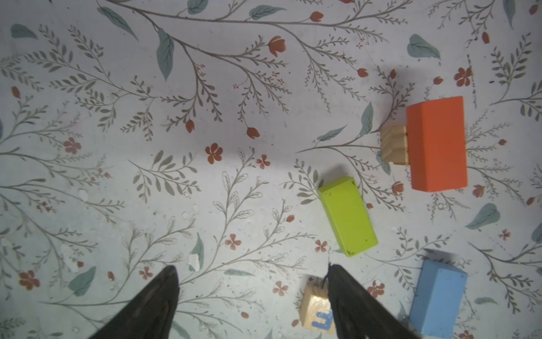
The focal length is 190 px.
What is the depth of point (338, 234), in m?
0.169
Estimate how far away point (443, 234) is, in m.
0.184
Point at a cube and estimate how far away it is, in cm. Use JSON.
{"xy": [443, 280], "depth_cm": 17.2}
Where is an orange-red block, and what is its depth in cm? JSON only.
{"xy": [435, 119], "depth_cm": 13.0}
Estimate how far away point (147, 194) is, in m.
0.177
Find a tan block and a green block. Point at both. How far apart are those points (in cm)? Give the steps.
Tan block: at (315, 302), depth: about 17.1 cm
Green block: at (343, 202), depth: about 16.5 cm
Difference in the image plane: about 8.8 cm
Depth difference = 17.1 - 16.5 = 0.6 cm
Distance = sqrt(difference in the image plane^2 + depth difference^2) = sqrt(8.8^2 + 0.6^2) = 8.8 cm
